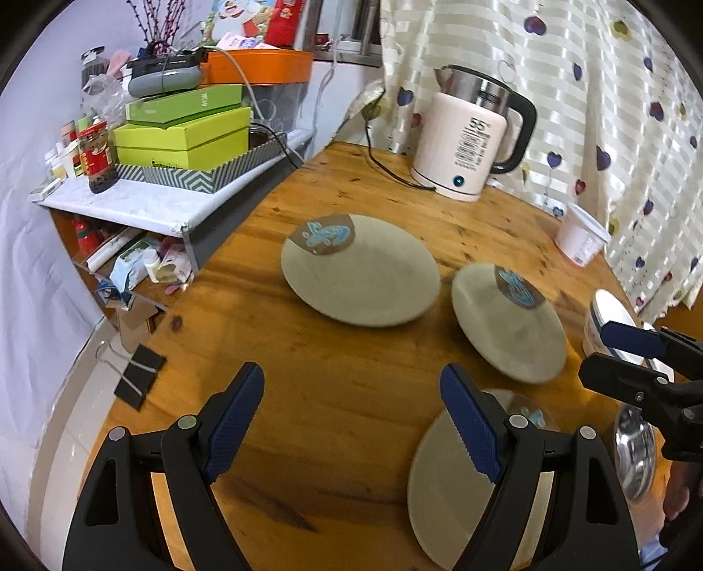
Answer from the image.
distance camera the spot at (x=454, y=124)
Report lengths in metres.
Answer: 0.346 metres.
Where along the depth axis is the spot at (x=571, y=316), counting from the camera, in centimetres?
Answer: 27.8 centimetres.
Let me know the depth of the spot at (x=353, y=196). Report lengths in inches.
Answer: 14.5 inches.
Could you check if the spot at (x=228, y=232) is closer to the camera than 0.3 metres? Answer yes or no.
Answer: No.
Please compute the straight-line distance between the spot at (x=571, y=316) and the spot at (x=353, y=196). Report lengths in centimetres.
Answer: 35.7 centimetres.
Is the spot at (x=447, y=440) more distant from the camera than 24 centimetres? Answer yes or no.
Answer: No.
